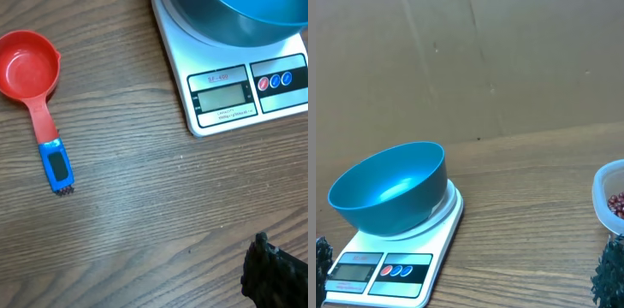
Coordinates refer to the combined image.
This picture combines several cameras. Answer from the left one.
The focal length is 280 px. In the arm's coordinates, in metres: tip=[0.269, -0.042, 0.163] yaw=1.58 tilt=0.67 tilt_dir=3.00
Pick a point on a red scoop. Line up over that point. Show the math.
Red scoop: at (23, 69)
Spot straight below the gripper: (94, 227)
Offset right in the picture ≈ -0.075 m
Offset up in the picture ≈ 0.153 m
Picture right, in the arm's axes = (cos(yaw), sin(yaw)) = (cos(1.58), sin(1.58)) = (-0.009, 1.000)
Picture up, in the arm's axes = (-sin(yaw), cos(yaw)) = (-1.000, -0.009)
Move = offset right × picture right + offset up × picture up = -0.075 × (-0.009, 1.000) + 0.153 × (-1.000, -0.009) = (-0.152, -0.076) m
Goal = tip + move = (0.269, -0.042) + (-0.152, -0.076) = (0.117, -0.118) m
Distance to move = √((-0.152)² + (-0.076)²) = 0.170 m
Lined up before the move (within 0.02 m)? 0.170 ≥ 0.02, so no
